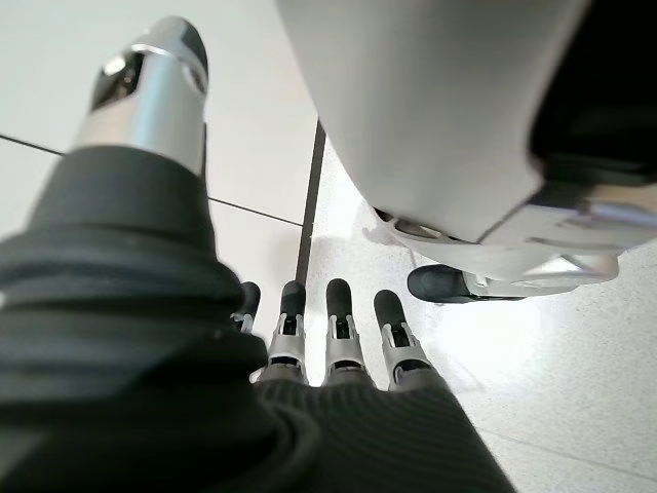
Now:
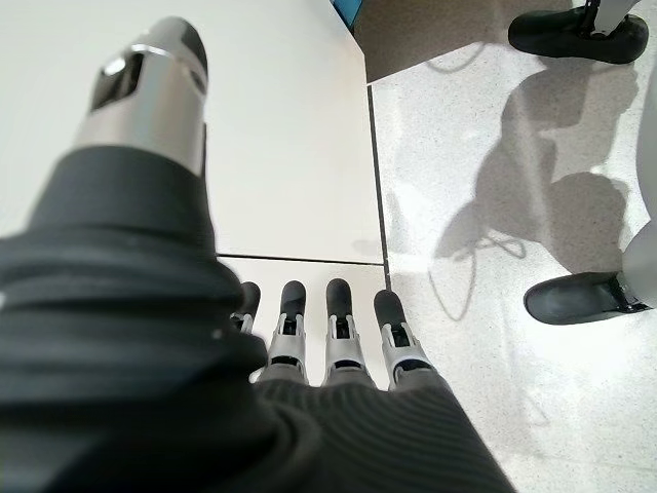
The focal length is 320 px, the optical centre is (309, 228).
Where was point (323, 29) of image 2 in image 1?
out of view
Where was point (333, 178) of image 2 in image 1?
[269, 139]
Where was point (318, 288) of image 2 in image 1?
[229, 227]
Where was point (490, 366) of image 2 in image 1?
[368, 323]
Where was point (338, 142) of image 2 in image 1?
[283, 109]
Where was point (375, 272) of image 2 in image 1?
[294, 231]
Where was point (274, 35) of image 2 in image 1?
out of view
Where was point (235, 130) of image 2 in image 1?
hidden
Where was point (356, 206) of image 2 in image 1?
[289, 171]
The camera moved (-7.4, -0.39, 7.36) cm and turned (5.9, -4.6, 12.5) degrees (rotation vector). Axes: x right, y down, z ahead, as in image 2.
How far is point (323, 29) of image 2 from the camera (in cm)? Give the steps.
In image 1: out of view, so can't triangulate
Estimated depth ≈ 47.5 cm
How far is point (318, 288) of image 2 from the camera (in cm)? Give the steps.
In image 1: (229, 227)
Lens distortion: small
With the camera's turn undone = (229, 227) rotated by (-5.9, 4.6, -12.5) degrees = (260, 274)
Disparity in x = 260 − 318 = -58 px
Pixels from centre = 260 − 309 = -49 px
Depth = (focal length × move right − pixels from centre × move ahead) ÷ disparity = (320 × (-7.4) − (-49) × 7.36) ÷ (-58) = (-2368 − (-360.64)) ÷ (-58) = -2007.36 ÷ (-58) = 34.6 cm
